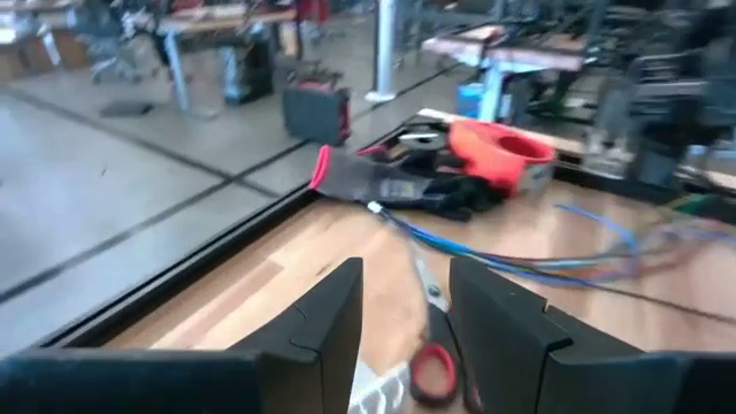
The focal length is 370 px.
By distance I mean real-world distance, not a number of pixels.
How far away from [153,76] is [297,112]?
7.470 ft

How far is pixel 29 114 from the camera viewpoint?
3344 mm

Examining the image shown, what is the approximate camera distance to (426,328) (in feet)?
1.03

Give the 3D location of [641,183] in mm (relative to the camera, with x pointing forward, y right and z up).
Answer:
(491, 360, 37)

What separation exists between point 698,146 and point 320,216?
0.49m

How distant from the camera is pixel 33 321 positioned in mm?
1461

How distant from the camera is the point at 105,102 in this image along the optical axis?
11.970 feet

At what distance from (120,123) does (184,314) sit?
3673 millimetres

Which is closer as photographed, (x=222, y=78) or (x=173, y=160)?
(x=173, y=160)

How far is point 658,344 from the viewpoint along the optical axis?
0.31 m

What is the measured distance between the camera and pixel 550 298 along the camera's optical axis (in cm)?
34.6

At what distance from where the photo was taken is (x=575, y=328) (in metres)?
0.06

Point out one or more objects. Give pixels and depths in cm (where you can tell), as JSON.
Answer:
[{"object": "scissors", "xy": [437, 359], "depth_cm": 28.4}, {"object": "cables", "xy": [523, 273]}]

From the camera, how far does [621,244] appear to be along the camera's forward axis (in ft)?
1.38

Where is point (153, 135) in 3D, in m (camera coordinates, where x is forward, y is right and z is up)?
(3.081, -1.809, 0.632)

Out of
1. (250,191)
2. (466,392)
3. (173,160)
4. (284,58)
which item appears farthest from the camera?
(284,58)

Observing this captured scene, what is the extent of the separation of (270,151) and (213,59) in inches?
59.03

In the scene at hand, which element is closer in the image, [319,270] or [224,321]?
[224,321]
